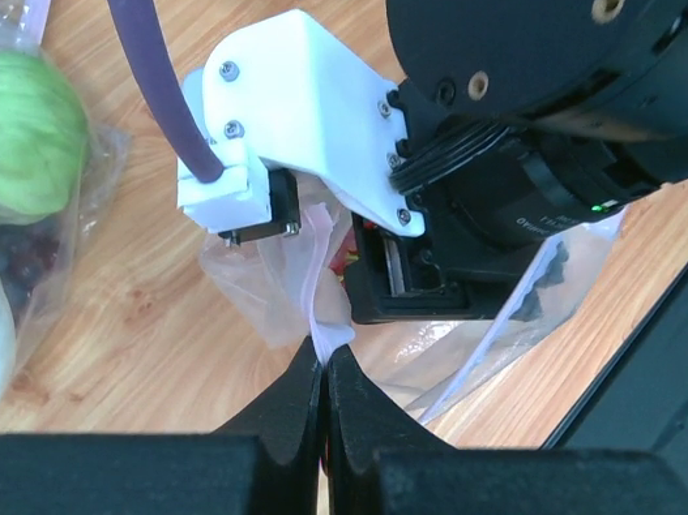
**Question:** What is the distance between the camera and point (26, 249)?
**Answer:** ~29.2 cm

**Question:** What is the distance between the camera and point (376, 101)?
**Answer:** ~16.3 cm

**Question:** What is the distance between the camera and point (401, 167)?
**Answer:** ~16.1 cm

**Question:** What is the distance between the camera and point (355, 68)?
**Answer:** ~15.3 cm

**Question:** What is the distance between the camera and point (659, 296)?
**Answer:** ~39.9 cm

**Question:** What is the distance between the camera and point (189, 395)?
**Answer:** ~33.5 cm

